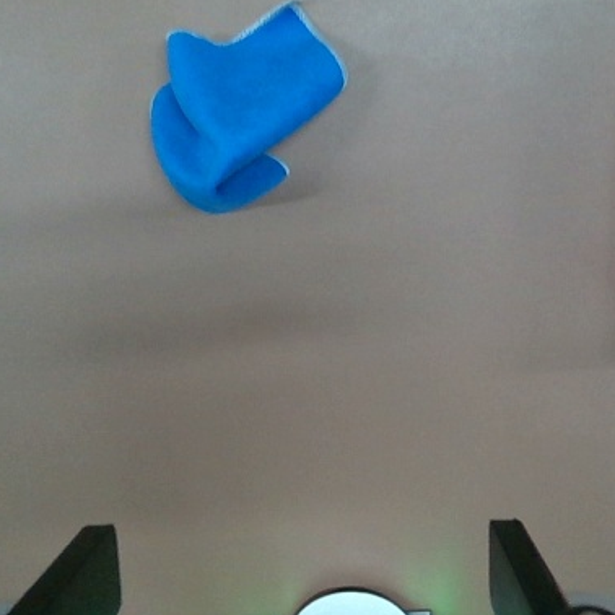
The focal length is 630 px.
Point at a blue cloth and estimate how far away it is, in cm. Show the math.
Position in the image: (241, 95)
Edges: (152, 133), (342, 86)
Apparent size = √((342 - 152)² + (133 - 86)²) = 196 px
Physical size ≈ 16.5 cm
Depth = focal length · physical size / apparent size = 630 · 16.5 / 196 = 53.0 cm
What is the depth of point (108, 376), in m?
0.632
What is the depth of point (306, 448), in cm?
65.5
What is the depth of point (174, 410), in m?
0.643
